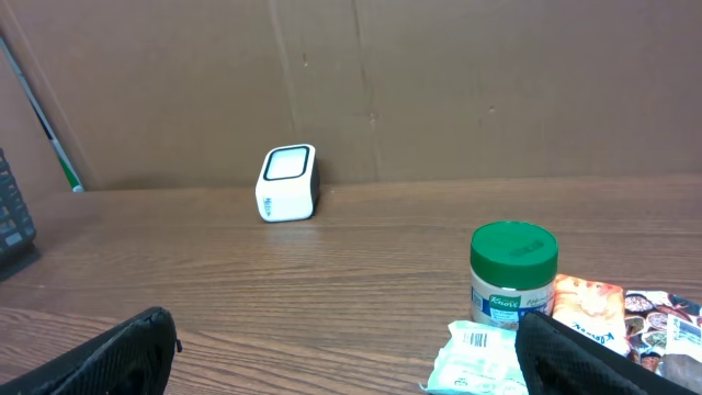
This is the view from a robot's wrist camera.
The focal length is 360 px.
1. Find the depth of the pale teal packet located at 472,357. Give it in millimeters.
About 271 mm.
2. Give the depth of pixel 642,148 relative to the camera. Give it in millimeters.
I'd estimate 505 mm.
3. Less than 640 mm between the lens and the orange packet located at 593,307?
Yep
